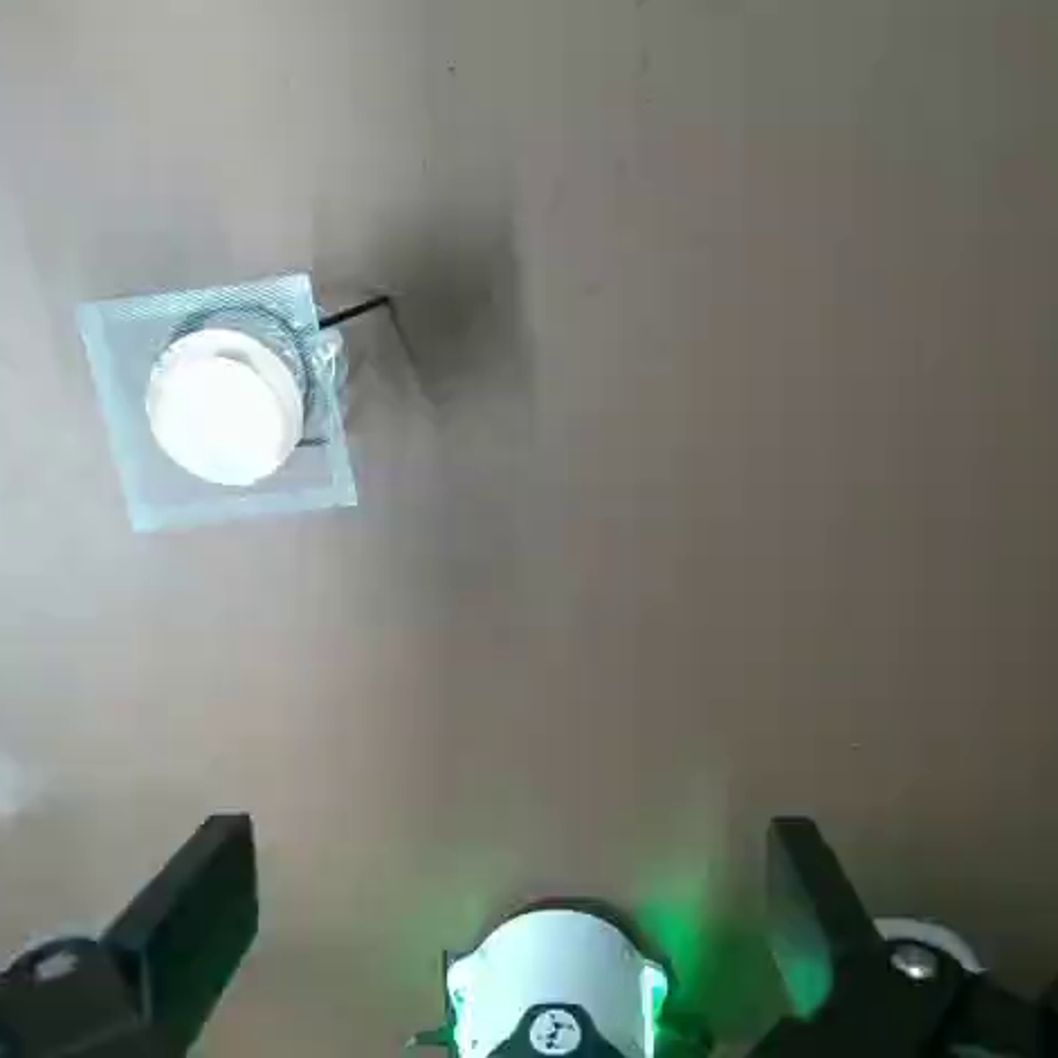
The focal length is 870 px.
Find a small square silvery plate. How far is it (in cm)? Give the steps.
Location: (126, 333)
Edge pixels: (106, 420), (335, 388)
Span in the image = √((335 − 106)² + (420 − 388)²) = 231 px
Actual span ≈ 12.7 cm
Distance from the camera = focal length × actual span ÷ span in the image = 870 × 12.7 ÷ 231 = 47.8 cm
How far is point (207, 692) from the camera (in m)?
0.665
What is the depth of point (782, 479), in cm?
61.5
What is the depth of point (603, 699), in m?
0.669
